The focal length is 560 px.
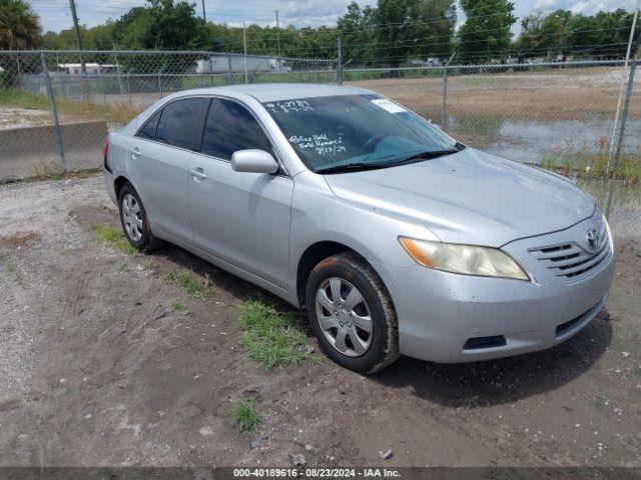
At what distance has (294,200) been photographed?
3.38 m

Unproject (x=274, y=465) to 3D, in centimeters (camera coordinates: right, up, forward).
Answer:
(-22, -107, 263)

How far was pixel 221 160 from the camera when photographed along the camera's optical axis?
4023mm

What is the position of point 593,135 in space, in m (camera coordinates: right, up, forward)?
(5.20, 1.99, 10.61)

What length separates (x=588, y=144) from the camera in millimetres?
9578

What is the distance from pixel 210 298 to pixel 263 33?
2691 inches

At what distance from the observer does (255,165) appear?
3.47 meters

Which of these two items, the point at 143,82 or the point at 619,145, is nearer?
the point at 619,145

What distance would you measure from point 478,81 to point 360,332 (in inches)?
445

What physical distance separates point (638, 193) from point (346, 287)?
5768 millimetres

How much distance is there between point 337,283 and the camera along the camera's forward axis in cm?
319

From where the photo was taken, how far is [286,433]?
2844 millimetres

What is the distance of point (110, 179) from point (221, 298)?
205 centimetres

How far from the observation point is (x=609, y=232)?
349 centimetres

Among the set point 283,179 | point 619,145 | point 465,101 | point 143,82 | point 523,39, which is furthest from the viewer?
point 523,39

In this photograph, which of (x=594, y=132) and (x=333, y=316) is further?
(x=594, y=132)

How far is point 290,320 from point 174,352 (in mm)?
824

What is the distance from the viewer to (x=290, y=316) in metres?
4.02

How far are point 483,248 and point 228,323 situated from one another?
6.62 ft

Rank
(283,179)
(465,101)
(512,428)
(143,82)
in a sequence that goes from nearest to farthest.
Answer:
(512,428)
(283,179)
(465,101)
(143,82)

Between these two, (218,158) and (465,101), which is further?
(465,101)

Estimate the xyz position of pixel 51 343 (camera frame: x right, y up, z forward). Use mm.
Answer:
(-1867, -720, 3869)

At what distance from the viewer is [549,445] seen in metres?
2.71
